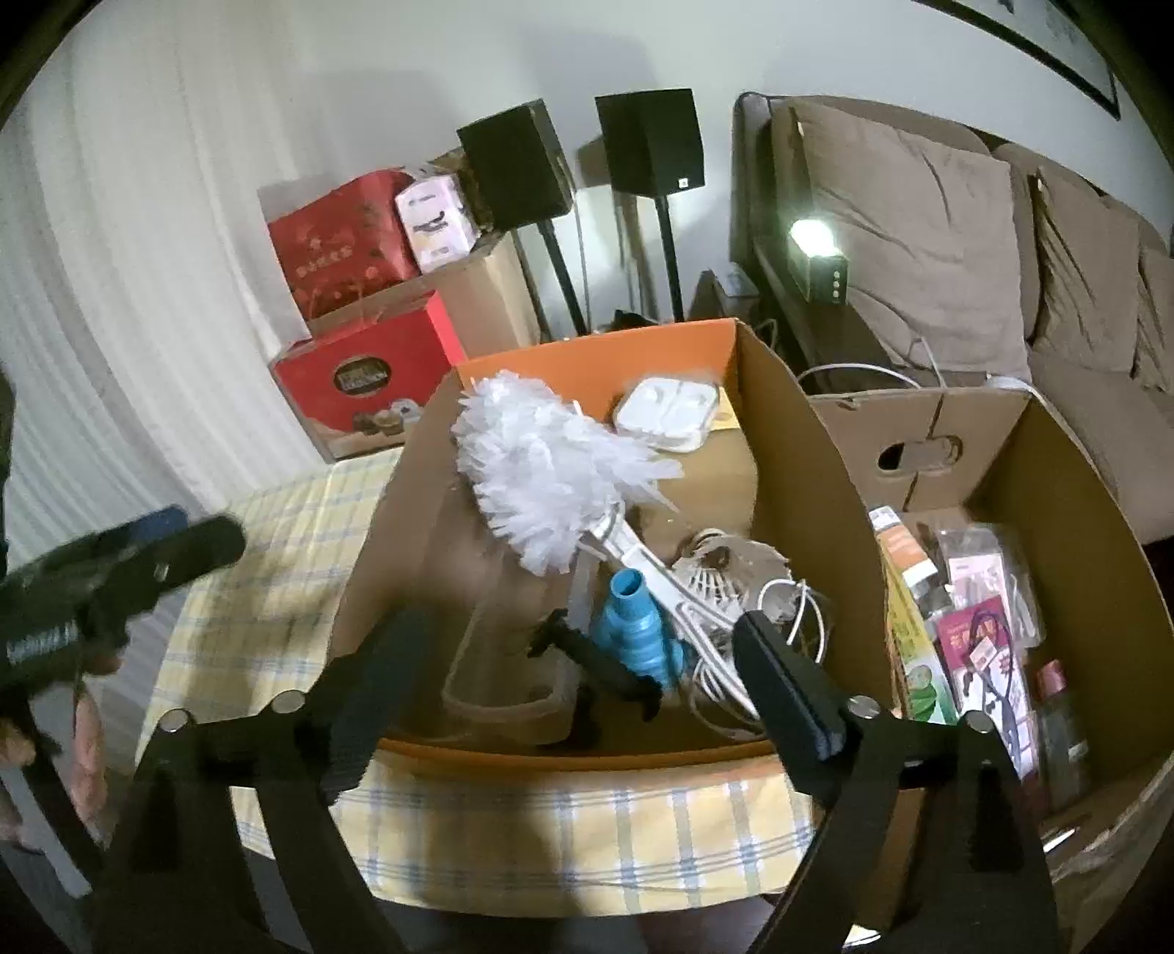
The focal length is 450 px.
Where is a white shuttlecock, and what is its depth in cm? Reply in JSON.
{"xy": [727, 573], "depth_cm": 25.6}
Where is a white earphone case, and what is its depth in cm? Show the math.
Pixel: (668, 412)
Edges: (619, 403), (713, 422)
Size in the image = √((713 − 619)² + (422 − 403)²) = 96 px
Physical size ≈ 6.3 cm
Depth = focal length × physical size / size in the image = 450 × 6.3 / 96 = 29.5 cm
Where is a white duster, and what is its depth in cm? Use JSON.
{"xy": [544, 470], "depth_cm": 22.6}
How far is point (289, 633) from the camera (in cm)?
31.3
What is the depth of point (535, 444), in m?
0.230
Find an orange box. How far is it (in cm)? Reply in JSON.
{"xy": [588, 346], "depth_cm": 33.9}
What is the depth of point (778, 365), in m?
0.269
